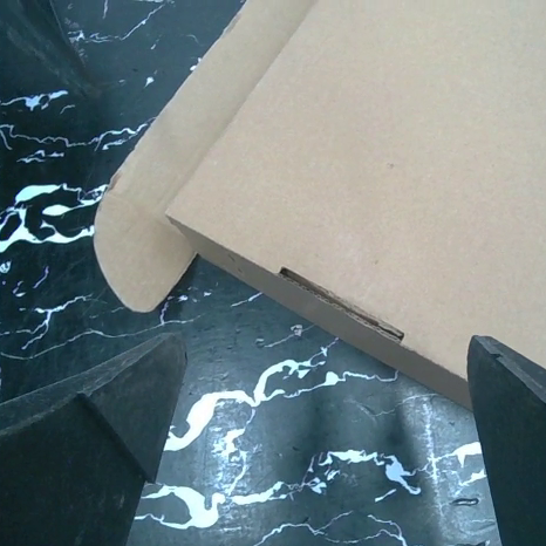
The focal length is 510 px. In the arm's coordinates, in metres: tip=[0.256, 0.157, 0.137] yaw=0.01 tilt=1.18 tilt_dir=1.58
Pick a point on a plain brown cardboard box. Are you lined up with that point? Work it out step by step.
Plain brown cardboard box: pixel (390, 155)
Spot straight below the gripper: (331, 391)
Gap right in the image ≈ 0.029 m
Gap up in the image ≈ 0.099 m
Image right, in the arm's axes = (cos(yaw), sin(yaw)) = (cos(0.01), sin(0.01)) = (1.000, 0.010)
Image up, in the arm's axes = (-sin(yaw), cos(yaw)) = (-0.010, 1.000)
Move = gap right × image right + gap up × image up = 0.029 × (1.000, 0.010) + 0.099 × (-0.010, 1.000) = (0.028, 0.099) m
Target = tip + move = (0.256, 0.157) + (0.028, 0.099) = (0.284, 0.256) m
Distance to move = √(0.028² + 0.099²) = 0.103 m
Lined up (within 0.02 m)? 0.103 ≥ 0.02, so no
